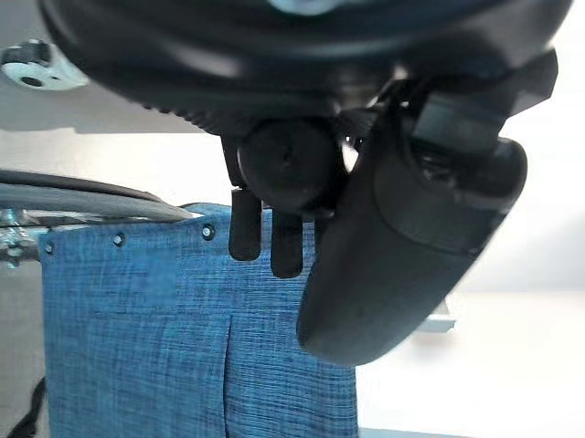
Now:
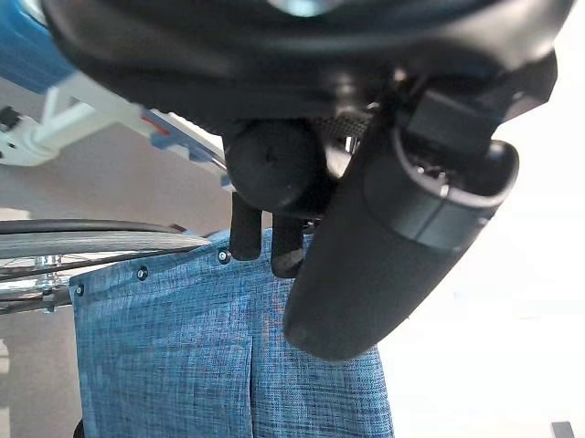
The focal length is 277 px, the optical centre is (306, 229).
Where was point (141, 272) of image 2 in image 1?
[118, 238]
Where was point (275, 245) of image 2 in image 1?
[274, 237]
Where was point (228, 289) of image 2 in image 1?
[209, 266]
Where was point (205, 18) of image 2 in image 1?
on the gripper
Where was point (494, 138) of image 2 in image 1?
on the gripper
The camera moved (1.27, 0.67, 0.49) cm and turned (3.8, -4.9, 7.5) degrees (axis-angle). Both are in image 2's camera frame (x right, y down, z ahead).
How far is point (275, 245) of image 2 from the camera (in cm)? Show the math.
Same point in image 1: (274, 237)
Lens distortion: small
With the camera's turn undone = (274, 237) rotated by (-3.8, 4.9, -7.5) degrees = (300, 258)
Parallax in x = 300 - 275 = 25 px
Pixels from centre = 300 - 306 = -6 px
Depth = (focal length * move right - pixels from centre * move ahead) / parallax = (277 * 1.27 - (-6) * 0.49) / 25 = (351.79 - (-2.94)) / 25 = 354.73 / 25 = 14.2 cm
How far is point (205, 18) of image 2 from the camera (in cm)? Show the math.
Same point in image 1: it moves with the camera, so can't triangulate
Estimated depth ~ 4.0 cm
